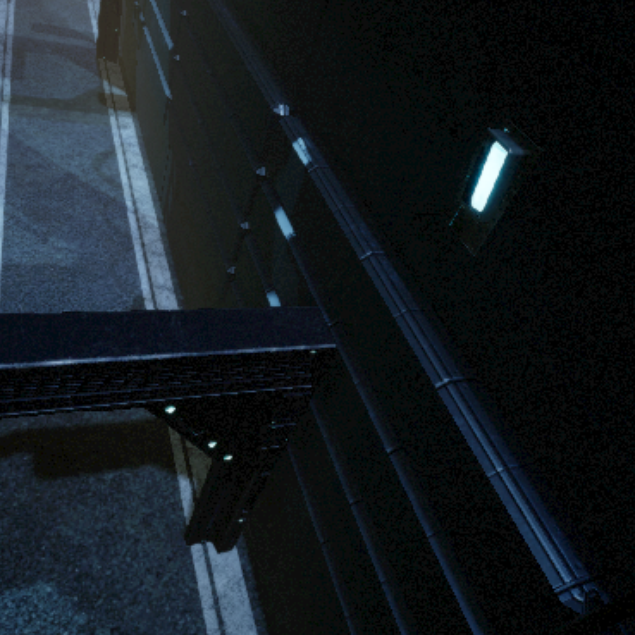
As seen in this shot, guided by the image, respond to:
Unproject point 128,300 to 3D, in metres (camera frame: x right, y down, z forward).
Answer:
(-4.12, -0.40, 11.78)

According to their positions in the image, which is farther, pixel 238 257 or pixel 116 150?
pixel 116 150

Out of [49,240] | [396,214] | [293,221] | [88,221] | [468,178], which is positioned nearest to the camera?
[468,178]

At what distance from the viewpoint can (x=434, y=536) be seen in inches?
178

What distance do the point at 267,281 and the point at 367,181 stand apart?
247 cm

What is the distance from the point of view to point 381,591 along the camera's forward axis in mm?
5155

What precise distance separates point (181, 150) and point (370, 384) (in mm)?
8003

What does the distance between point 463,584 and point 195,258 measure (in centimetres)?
857

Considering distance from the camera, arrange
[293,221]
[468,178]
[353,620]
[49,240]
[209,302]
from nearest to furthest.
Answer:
[468,178] < [353,620] < [293,221] < [209,302] < [49,240]

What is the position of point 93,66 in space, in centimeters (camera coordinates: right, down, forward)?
(-798, -899, 1883)

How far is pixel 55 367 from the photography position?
445cm

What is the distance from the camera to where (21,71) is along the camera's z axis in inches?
671

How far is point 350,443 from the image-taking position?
555 centimetres

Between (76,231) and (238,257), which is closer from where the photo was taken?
(238,257)

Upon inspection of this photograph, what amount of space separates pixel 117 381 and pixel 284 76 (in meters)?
4.58

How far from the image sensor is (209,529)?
855 centimetres

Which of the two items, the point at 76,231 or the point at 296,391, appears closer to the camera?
the point at 296,391

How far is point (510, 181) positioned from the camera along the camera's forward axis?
3800mm

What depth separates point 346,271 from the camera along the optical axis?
18.0 feet

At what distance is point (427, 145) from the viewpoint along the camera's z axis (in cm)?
464

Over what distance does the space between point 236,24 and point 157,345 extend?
6.26 metres

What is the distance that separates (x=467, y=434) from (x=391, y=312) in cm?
124

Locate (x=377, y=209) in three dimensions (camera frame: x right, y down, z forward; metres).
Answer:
(0.58, -1.07, 5.33)
